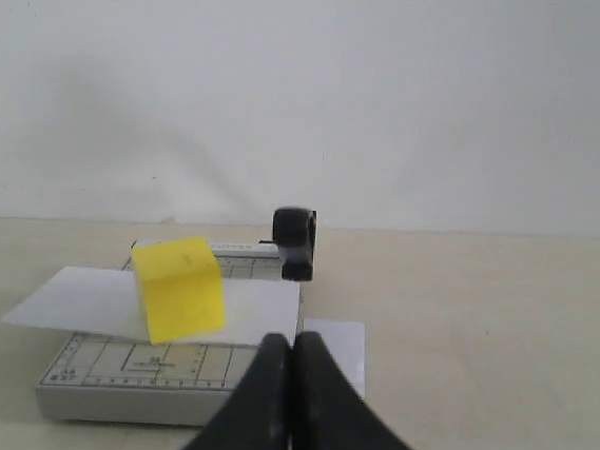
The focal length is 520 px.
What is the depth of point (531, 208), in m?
0.658
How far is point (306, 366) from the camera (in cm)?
9.8
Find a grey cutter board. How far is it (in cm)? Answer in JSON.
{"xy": [102, 378], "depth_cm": 38.4}
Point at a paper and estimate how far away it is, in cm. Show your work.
Location: (177, 273)
Edge pixels: (172, 241), (188, 336)
Apparent span = √((188 − 172)² + (336 − 241)²) = 96 px
True span ≈ 8.1 cm
Distance = focal length × true span ÷ apparent span = 520 × 8.1 ÷ 96 = 43.9 cm
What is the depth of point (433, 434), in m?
0.380
